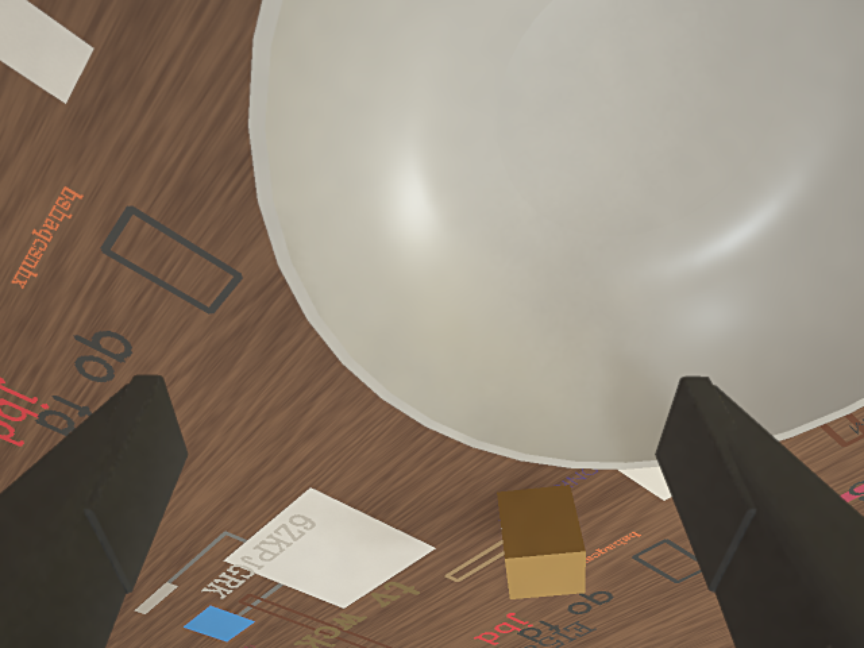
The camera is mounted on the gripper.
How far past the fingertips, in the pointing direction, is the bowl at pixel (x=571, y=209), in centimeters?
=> 7.4 cm
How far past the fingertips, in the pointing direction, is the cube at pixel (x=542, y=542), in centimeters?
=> 5.7 cm
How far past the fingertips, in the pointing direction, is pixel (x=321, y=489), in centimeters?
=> 8.1 cm
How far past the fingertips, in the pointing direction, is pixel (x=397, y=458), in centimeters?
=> 8.1 cm
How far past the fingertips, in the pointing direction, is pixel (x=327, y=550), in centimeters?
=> 8.3 cm
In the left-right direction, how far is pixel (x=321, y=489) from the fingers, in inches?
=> 1.7 in to the left
